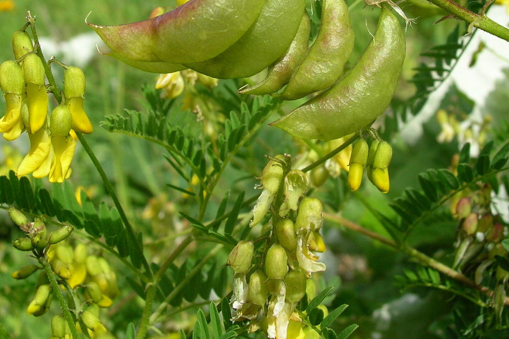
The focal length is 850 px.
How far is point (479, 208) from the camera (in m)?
0.160
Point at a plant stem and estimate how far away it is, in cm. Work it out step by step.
Location: (88, 148)
Edges: (29, 11), (151, 274)
Span in pixels = sqrt((151 - 29)^2 + (274 - 11)^2) = 290 px
True span: about 4.8 cm
Depth = focal length * true span / span in pixels = 850 * 4.8 / 290 = 14.1 cm
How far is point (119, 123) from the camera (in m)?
0.145
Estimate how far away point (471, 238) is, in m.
0.161
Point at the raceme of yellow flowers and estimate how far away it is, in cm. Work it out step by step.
Location: (37, 114)
Edges: (18, 31), (60, 181)
Span in pixels = sqrt((60 - 18)^2 + (181 - 31)^2) = 156 px
True span: about 2.5 cm
Depth = focal length * true span / span in pixels = 850 * 2.5 / 156 = 13.6 cm
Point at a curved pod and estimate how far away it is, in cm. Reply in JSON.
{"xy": [201, 13], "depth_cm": 12.1}
